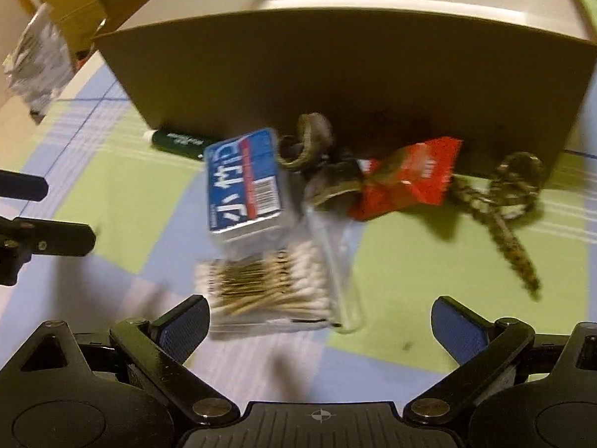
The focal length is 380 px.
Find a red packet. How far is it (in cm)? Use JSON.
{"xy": [416, 173], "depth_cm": 19.9}
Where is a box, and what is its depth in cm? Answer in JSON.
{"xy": [402, 25], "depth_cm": 15.9}
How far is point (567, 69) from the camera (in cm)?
14.2
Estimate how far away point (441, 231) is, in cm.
22.0
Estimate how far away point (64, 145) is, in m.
0.362
